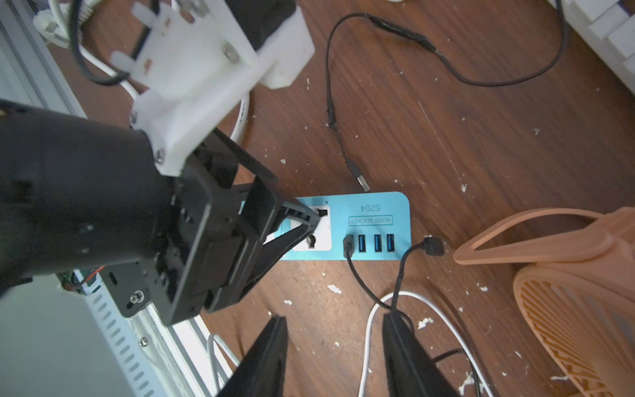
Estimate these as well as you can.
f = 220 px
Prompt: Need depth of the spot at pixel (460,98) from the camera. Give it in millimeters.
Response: Estimated at 187 millimeters.

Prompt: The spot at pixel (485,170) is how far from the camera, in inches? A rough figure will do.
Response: The spot at pixel (485,170) sits about 7 inches away.

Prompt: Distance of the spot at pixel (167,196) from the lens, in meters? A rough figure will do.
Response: It's roughly 0.10 meters from the lens.

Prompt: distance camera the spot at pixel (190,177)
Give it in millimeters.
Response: The camera is 90 millimeters from the spot at pixel (190,177).

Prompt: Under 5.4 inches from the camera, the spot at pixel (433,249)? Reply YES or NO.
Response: NO

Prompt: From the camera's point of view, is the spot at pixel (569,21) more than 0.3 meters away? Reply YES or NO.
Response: NO

